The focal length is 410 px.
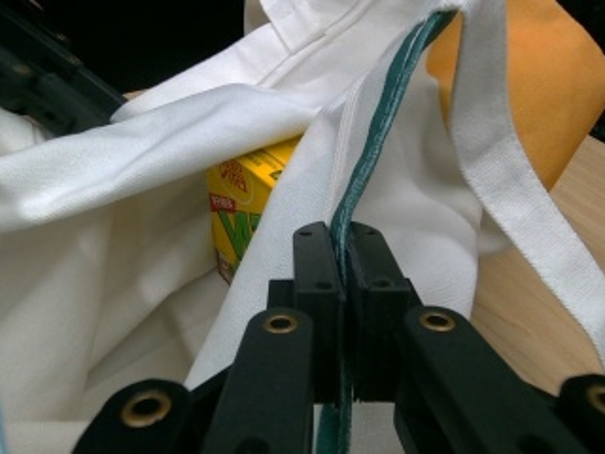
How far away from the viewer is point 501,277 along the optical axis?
0.897 ft

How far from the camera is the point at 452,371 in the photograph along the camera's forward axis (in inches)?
2.26

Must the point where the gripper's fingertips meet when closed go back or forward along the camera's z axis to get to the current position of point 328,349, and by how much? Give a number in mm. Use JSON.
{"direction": "back", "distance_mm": 35}

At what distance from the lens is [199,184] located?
0.22 metres

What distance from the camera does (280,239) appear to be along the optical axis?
13.3cm

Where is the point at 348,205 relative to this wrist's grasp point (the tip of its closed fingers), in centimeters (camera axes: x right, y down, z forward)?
(0.4, -1.2, -0.4)

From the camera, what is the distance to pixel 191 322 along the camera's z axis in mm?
235

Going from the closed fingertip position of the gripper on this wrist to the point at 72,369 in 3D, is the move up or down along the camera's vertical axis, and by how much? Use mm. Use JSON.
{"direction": "down", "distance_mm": 58}

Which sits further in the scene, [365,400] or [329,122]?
[329,122]

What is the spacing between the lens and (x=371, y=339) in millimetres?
77

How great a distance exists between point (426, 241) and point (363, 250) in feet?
0.17

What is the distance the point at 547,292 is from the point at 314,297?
9.80 inches

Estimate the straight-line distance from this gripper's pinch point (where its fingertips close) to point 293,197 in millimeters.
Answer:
34

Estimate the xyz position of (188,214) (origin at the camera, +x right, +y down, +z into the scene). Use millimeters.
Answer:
(-63, -7, 227)

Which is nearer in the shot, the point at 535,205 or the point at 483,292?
the point at 535,205

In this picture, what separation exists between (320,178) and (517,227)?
7.0 centimetres

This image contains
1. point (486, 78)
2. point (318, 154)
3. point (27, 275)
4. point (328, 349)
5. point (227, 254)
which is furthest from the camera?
point (227, 254)

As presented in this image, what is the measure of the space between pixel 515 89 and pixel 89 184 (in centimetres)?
17.3

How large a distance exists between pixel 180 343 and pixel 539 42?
22.2 centimetres

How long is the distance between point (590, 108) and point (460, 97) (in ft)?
0.28

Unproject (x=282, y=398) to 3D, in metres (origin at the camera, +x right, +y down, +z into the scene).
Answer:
(-0.003, 0.022, 0.053)

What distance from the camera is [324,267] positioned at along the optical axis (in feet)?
0.28

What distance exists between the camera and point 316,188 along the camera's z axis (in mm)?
138

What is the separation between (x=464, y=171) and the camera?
0.14 metres

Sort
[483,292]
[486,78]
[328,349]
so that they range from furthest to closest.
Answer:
[483,292] → [486,78] → [328,349]

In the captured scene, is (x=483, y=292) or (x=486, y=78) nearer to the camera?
(x=486, y=78)

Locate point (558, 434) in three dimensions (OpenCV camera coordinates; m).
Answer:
(0.029, 0.024, 0.047)
